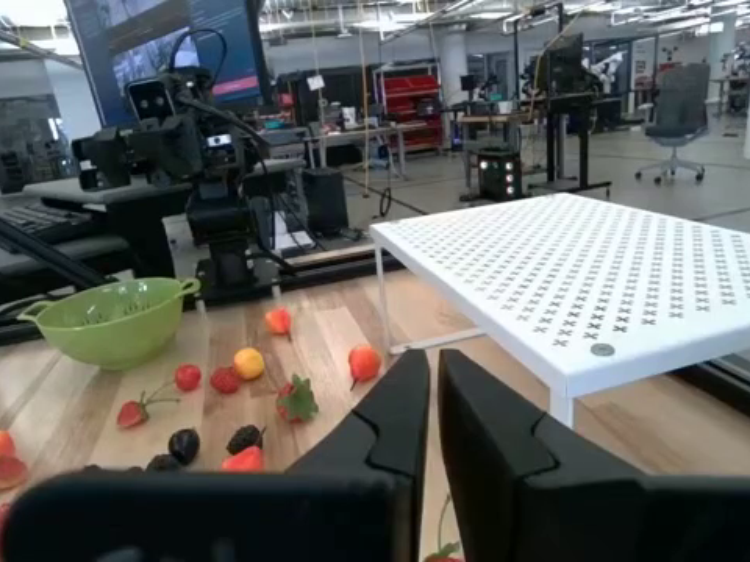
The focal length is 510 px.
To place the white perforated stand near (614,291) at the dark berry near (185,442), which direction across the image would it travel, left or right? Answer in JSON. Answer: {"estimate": "left"}
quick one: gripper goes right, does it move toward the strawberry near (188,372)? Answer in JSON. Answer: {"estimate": false}
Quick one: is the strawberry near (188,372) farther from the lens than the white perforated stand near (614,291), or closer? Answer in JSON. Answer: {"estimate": "farther"}
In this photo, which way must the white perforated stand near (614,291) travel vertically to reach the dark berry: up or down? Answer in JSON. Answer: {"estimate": "down"}
